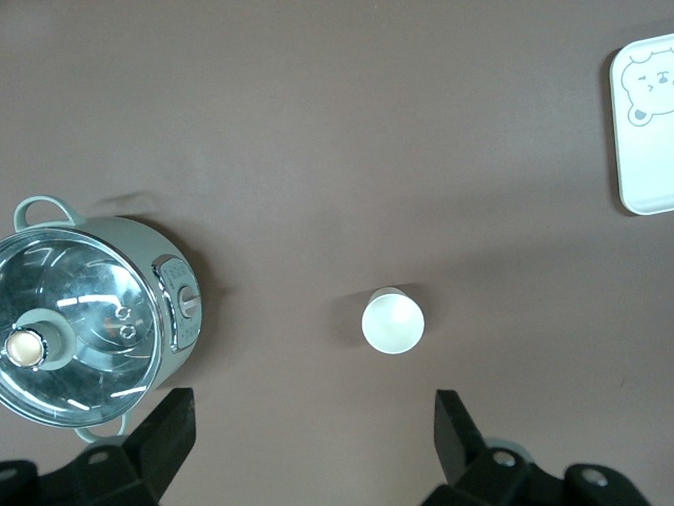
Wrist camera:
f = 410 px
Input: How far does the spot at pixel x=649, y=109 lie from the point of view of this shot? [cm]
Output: 52.9 cm.
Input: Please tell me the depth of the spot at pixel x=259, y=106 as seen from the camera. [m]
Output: 0.553 m.
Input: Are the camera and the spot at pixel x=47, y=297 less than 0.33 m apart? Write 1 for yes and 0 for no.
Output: 0
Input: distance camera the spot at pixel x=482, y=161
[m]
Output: 0.552 m.
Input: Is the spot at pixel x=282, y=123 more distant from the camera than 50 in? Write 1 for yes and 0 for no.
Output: 0
